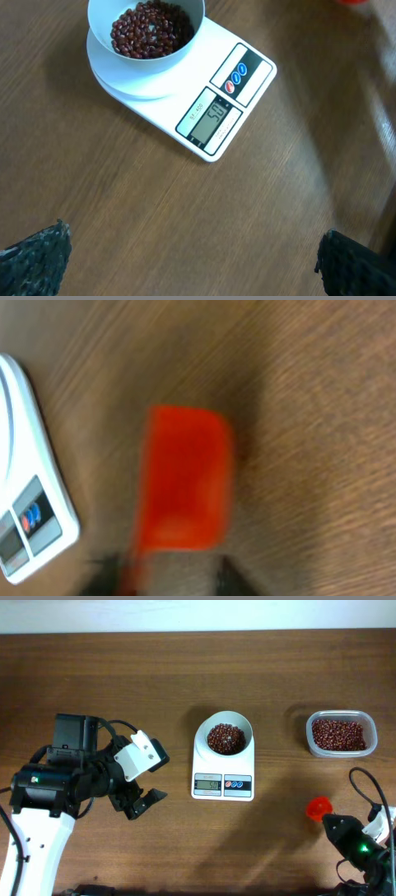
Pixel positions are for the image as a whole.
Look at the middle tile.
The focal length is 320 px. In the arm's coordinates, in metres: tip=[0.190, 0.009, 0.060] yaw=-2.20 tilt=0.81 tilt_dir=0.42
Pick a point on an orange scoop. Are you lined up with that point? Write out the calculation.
Orange scoop: pixel (185, 475)
Where the gripper would land, going straight down: (277, 520)
Error right in the image ≈ -0.012 m
Error up in the image ≈ 0.025 m
Image right, in the arm's axes = (cos(yaw), sin(yaw)) = (cos(-2.20), sin(-2.20)) = (-0.589, -0.808)
Image up, in the arm's axes = (-sin(yaw), cos(yaw)) = (0.808, -0.589)
Move = error right * image right + error up * image up = -0.012 * (-0.589, -0.808) + 0.025 * (0.808, -0.589) = (0.027, -0.005) m
Target = tip + move = (0.190, 0.009) + (0.027, -0.005) = (0.217, 0.004) m
Distance to move = sqrt(0.027^2 + (-0.005)^2) = 0.027 m
Lined up (within 0.02 m)? 0.027 >= 0.02, so no
